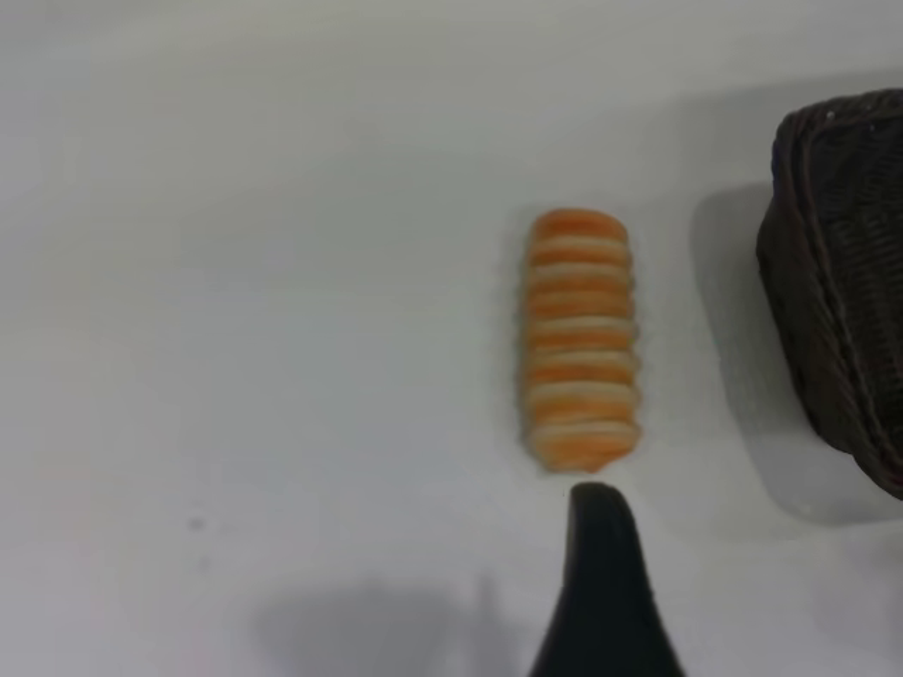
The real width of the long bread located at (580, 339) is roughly six centimetres.
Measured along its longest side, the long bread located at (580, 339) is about fifteen centimetres.
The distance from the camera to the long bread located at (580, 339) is forty-six centimetres.
